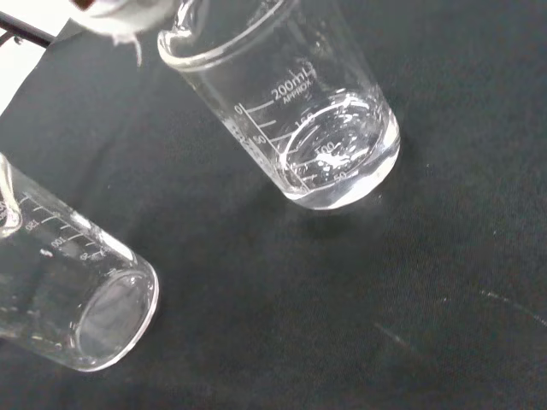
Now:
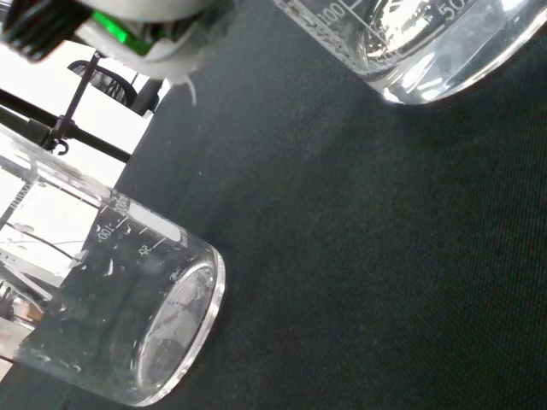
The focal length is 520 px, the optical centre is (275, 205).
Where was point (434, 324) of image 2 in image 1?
[314, 335]
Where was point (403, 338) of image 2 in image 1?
[297, 340]
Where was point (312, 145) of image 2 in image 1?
[228, 201]
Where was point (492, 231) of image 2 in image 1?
[344, 292]
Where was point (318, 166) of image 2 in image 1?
[234, 220]
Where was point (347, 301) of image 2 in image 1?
[262, 316]
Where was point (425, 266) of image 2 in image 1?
[309, 303]
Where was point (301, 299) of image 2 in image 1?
[228, 310]
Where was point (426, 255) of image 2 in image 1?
[310, 298]
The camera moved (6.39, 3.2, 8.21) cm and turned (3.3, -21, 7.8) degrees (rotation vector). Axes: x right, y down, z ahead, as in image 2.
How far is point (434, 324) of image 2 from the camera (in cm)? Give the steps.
Same point in image 1: (314, 335)
Lens distortion: small
With the camera's turn undone = (314, 335) rotated by (-3.3, 21, -7.8) degrees = (546, 362)
Parallax in x = 546 - 434 = 112 px
Pixels from centre = 546 - 275 = 271 px
Depth = (focal length * move right - pixels from centre * move ahead) / parallax = (520 * 6.39 - 271 * 8.21) / 112 = (3322.8 - 2224.91) / 112 = 1097.89 / 112 = 9.8 cm
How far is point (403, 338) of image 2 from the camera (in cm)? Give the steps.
Same point in image 1: (297, 340)
Lens distortion: small
With the camera's turn undone = (297, 340) rotated by (-3.3, 21, -7.8) degrees = (526, 369)
Parallax in x = 526 - 403 = 123 px
Pixels from centre = 526 - 275 = 251 px
Depth = (focal length * move right - pixels from centre * move ahead) / parallax = (520 * 6.39 - 251 * 8.21) / 123 = (3322.8 - 2060.71) / 123 = 1262.09 / 123 = 10.3 cm
